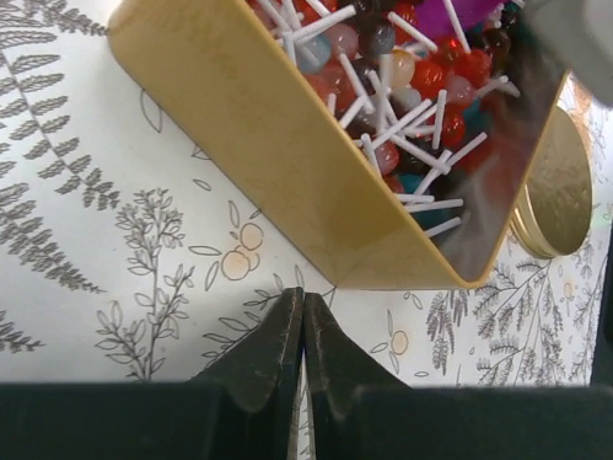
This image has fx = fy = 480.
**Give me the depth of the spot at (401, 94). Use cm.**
The distance from the camera to the spot at (401, 94) is 16.9 centimetres.

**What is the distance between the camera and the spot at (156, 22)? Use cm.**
The camera's distance to the spot at (156, 22) comes out to 10.6 centimetres.

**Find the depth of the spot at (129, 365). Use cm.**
The distance from the camera to the spot at (129, 365) is 12.1 centimetres.

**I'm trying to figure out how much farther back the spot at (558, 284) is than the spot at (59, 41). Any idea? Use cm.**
The offset in depth of the spot at (558, 284) relative to the spot at (59, 41) is 15.1 centimetres.

